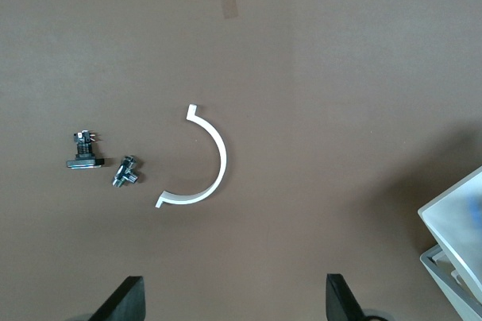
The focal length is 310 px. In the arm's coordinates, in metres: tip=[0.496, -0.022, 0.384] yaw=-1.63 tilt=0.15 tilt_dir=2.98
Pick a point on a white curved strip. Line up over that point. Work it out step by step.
White curved strip: pixel (171, 198)
Going straight down, the gripper lands at: (253, 148)
Offset right in the picture ≈ -0.150 m
Offset up in the picture ≈ -0.087 m
Picture right, in the arm's axes = (cos(yaw), sin(yaw)) = (cos(-1.63), sin(-1.63)) = (-0.059, -0.998)
Picture up, in the arm's axes = (-sin(yaw), cos(yaw)) = (0.998, -0.059)
Move = offset right * picture right + offset up * picture up = -0.150 * (-0.059, -0.998) + (-0.087) * (0.998, -0.059) = (-0.078, 0.155) m
Target = tip + move = (0.496, -0.022) + (-0.078, 0.155) = (0.418, 0.133) m
Distance to move = sqrt((-0.078)^2 + 0.155^2) = 0.174 m
Already lined up (within 0.02 m)? 0.174 >= 0.02, so no
